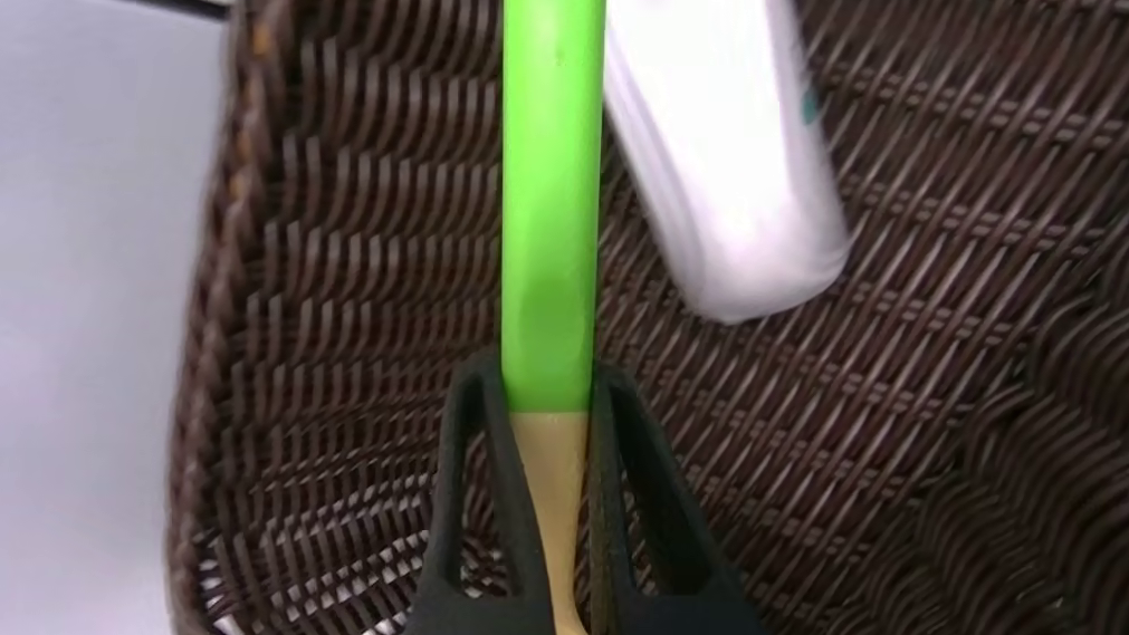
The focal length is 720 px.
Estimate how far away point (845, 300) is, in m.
0.176
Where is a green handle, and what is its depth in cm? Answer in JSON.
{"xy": [551, 249], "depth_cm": 10.6}
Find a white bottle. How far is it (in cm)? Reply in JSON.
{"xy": [709, 96], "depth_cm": 13.5}
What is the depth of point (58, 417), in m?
0.178
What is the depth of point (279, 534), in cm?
22.6
